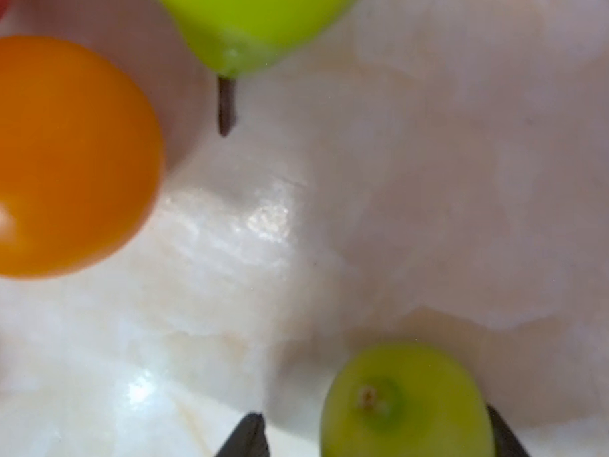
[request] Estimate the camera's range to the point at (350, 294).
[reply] 0.090 meters
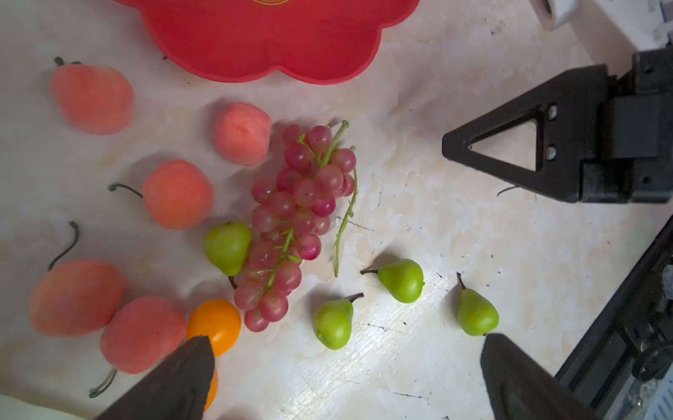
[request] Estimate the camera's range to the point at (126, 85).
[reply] 0.190 meters
